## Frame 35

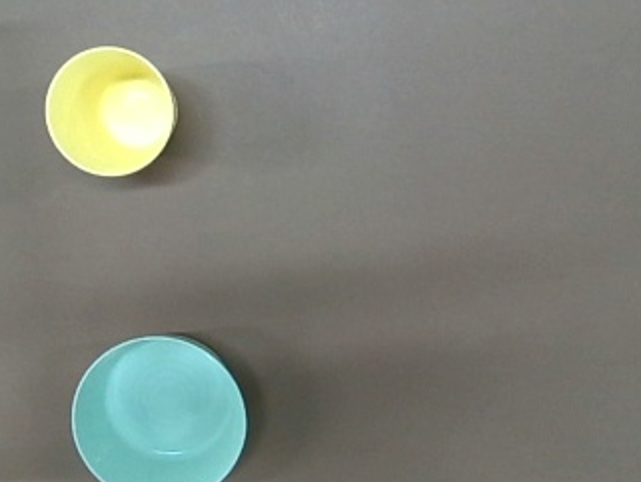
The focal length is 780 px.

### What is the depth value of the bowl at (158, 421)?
58.3 cm

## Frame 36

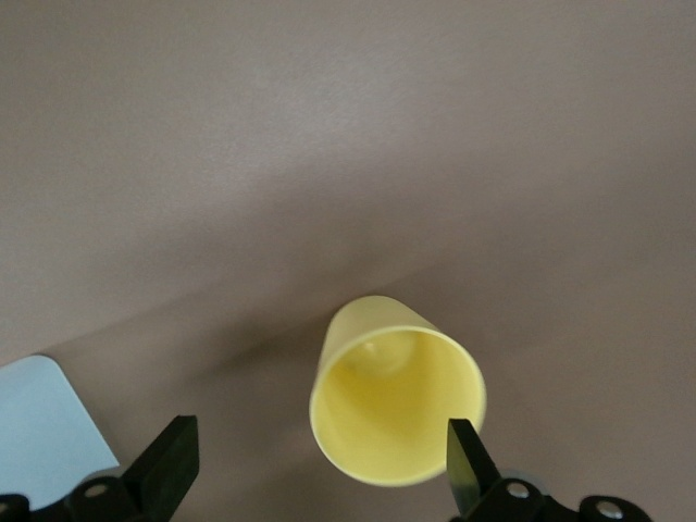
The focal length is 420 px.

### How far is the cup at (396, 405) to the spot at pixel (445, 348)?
4.7 cm

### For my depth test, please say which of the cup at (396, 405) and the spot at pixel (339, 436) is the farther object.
the cup at (396, 405)

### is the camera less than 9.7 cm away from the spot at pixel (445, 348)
no

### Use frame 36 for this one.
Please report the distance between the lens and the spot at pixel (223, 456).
28.0 cm

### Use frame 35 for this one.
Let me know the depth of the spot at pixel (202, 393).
57.7 cm

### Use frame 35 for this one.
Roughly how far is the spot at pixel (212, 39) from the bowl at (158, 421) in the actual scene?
28.4 cm

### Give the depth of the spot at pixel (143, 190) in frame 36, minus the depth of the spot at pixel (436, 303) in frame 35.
-33.1 cm

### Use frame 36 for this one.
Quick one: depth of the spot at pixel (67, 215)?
23.7 cm

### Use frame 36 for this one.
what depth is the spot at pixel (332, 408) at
21.8 cm

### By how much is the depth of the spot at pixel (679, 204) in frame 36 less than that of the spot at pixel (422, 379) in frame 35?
31.0 cm

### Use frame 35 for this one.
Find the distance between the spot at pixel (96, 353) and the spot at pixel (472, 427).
28.5 cm

